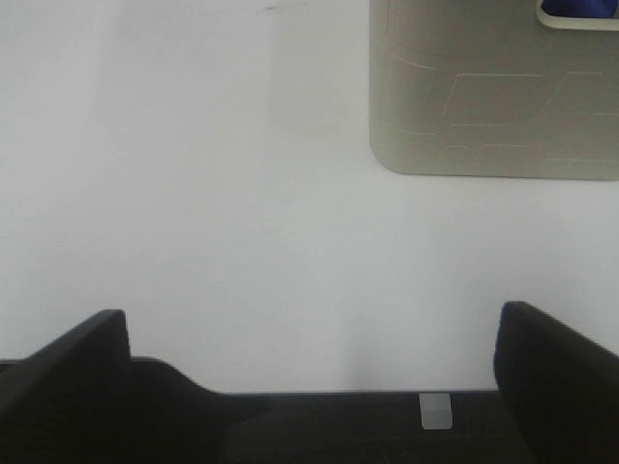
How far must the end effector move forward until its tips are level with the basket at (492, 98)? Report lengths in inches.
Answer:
5.8 inches.
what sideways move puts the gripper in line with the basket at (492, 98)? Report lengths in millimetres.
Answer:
96 millimetres to the right.
